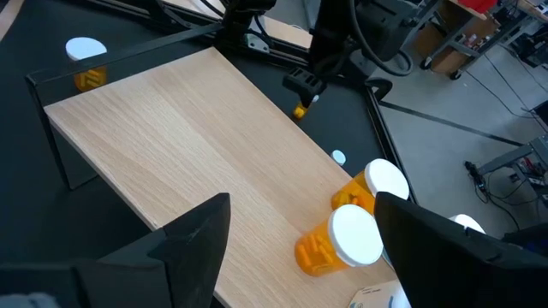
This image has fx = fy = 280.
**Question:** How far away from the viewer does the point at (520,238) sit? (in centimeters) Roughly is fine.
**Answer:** It's roughly 208 cm from the lens.

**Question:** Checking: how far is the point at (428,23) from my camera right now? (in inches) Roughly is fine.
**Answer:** Maybe 127 in.

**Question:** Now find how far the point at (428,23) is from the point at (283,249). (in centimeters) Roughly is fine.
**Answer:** 385 cm

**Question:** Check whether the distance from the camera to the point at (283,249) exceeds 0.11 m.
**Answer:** yes

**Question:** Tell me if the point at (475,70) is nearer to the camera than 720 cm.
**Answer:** yes

